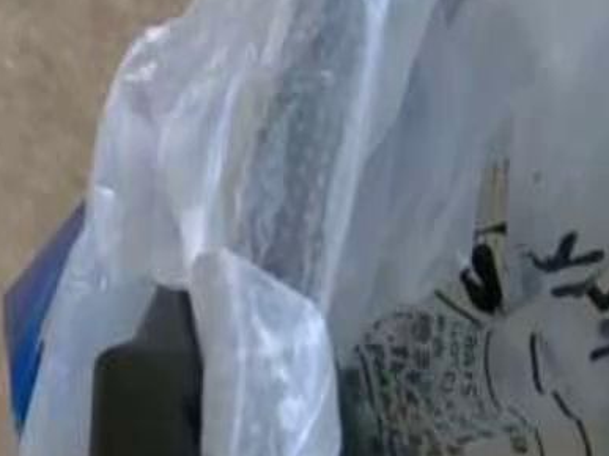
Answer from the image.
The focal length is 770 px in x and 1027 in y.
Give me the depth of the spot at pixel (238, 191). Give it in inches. Around 4.4 inches.
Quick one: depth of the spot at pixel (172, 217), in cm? Estimated at 13.1 centimeters.
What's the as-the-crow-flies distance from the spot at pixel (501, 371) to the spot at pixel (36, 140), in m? About 0.334 meters.
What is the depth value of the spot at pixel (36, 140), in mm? Approximately 489 millimeters.
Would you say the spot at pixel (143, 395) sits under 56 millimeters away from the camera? No
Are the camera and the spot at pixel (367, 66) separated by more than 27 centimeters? No
